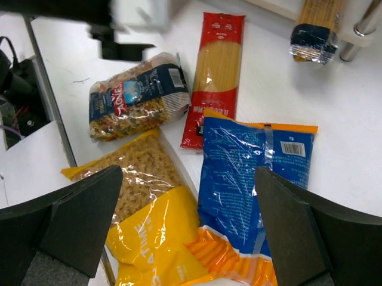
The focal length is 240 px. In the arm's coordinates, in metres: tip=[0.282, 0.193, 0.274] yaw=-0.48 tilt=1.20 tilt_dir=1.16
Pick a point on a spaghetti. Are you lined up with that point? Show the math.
Spaghetti: pixel (213, 77)
Going straight down, the gripper lands at: (218, 198)
Error right in the picture ≈ -0.005 m
Error up in the picture ≈ 0.218 m
Picture right, in the arm's axes = (cos(yaw), sin(yaw)) = (cos(-0.48), sin(-0.48)) = (0.887, -0.462)
Picture up, in the arm's axes = (-sin(yaw), cos(yaw)) = (0.462, 0.887)
Move = error right × picture right + error up × picture up = -0.005 × (0.887, -0.462) + 0.218 × (0.462, 0.887) = (0.096, 0.196) m
New position = tip + move = (0.282, 0.193) + (0.096, 0.196) = (0.378, 0.389) m
Distance to move = √(0.096² + 0.196²) = 0.218 m
Lined up (within 0.02 m)? 0.218 ≥ 0.02, so no
